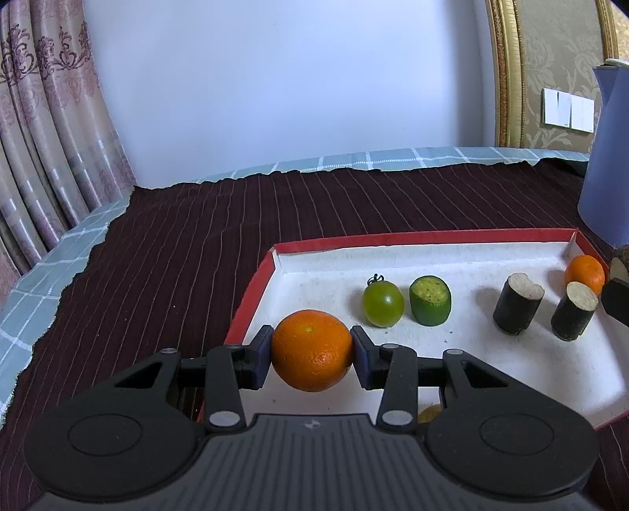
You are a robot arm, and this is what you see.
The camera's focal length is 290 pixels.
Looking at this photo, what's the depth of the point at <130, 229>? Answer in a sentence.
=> The depth is 45 centimetres.
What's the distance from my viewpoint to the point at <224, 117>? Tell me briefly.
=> Close to 77 centimetres.
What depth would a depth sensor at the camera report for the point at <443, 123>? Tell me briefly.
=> Around 66 centimetres.
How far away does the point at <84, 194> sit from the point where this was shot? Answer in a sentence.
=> I'd say 78 centimetres.
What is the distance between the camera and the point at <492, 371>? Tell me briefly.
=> About 7 centimetres.
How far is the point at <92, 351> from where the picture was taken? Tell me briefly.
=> 24 centimetres or so.
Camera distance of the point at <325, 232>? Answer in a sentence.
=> I'd estimate 33 centimetres.
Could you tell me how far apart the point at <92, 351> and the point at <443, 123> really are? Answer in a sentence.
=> It comes to 85 centimetres.
